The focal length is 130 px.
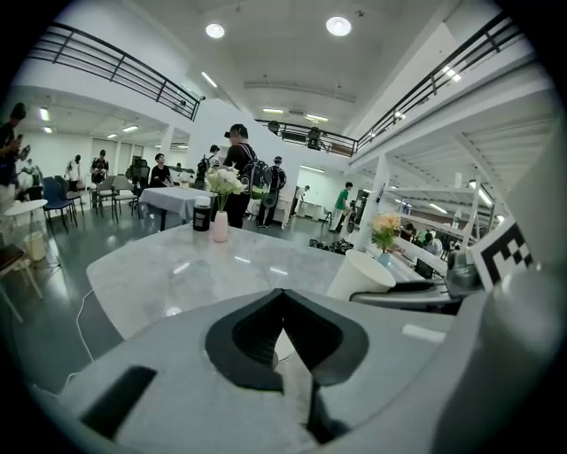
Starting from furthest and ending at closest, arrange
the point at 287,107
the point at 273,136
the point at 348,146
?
1. the point at 287,107
2. the point at 348,146
3. the point at 273,136

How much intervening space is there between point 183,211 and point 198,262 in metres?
0.952

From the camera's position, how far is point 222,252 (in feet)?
1.516

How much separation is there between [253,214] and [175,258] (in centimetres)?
325.9

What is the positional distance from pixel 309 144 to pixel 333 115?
8.639ft

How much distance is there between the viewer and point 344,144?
4702mm

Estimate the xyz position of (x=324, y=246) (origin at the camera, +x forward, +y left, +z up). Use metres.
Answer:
(2.497, -0.788, -0.431)

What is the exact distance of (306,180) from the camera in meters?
5.474

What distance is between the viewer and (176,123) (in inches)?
111.57

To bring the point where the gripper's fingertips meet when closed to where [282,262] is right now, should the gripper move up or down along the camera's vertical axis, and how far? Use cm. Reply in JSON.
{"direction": "down", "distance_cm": 9.5}

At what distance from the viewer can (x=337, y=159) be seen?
15.273 feet

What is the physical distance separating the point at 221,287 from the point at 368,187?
6.447m

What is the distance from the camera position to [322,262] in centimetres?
57.2

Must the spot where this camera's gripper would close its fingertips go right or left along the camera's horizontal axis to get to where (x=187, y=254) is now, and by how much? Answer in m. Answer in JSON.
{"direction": "left", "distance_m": 0.328}

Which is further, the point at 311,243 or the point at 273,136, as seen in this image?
the point at 273,136

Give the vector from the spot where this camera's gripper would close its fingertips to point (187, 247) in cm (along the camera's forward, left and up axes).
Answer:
(30.9, 35.3, -3.4)

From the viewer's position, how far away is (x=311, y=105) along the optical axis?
520.2 centimetres

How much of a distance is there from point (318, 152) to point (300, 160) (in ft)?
5.131

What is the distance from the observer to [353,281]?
129 millimetres

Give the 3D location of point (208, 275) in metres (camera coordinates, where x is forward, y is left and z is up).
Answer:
(0.330, 0.207, -0.143)

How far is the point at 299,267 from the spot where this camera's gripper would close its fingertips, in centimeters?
40.4

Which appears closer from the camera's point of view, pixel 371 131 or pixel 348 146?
pixel 371 131

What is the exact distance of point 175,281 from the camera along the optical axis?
0.266 meters

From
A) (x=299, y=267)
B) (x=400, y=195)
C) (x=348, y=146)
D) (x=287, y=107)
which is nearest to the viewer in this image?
(x=299, y=267)

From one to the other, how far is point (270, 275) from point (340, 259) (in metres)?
0.414

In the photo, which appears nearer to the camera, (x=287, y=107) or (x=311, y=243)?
(x=311, y=243)

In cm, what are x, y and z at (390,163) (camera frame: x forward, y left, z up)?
(251.5, -250.7, 141.4)
